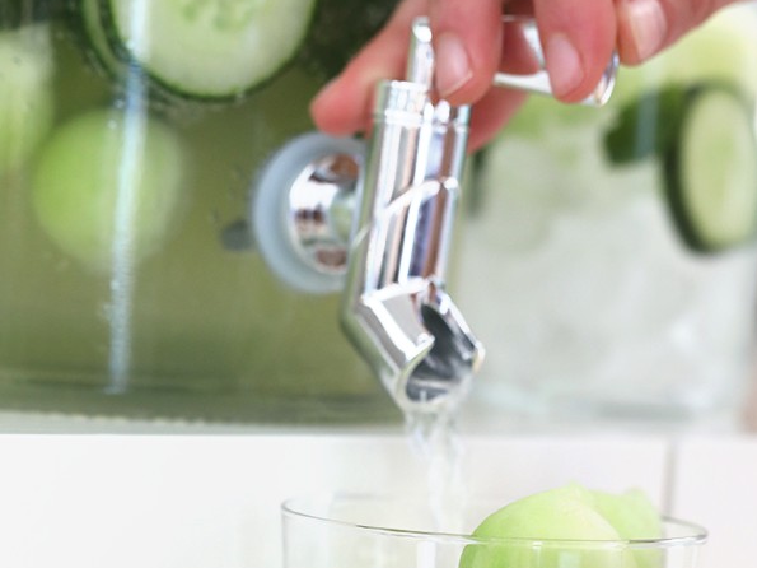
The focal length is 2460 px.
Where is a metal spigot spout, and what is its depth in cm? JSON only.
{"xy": [393, 222], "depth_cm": 54.3}
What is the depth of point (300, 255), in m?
0.583
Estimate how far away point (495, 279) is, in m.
0.697
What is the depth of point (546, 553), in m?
0.469
